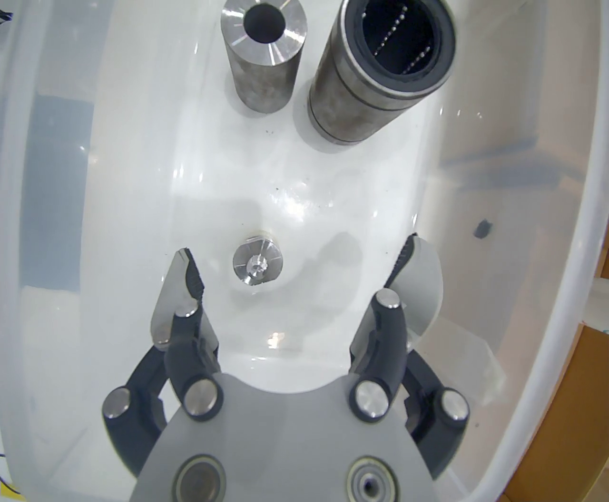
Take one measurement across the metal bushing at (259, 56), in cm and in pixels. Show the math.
True size: about 3.3 cm
Edge pixels: (228, 56), (300, 56)
Apparent size = 300 - 228 = 72 px
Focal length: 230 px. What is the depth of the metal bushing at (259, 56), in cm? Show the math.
Depth = focal length * true size / apparent size = 230 * 3.3 / 72 = 10.5 cm
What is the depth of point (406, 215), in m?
0.169
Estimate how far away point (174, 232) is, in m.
0.152
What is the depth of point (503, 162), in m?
0.110
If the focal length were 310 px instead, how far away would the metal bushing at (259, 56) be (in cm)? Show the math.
Depth = focal length * true size / apparent size = 310 * 3.3 / 72 = 14.2 cm
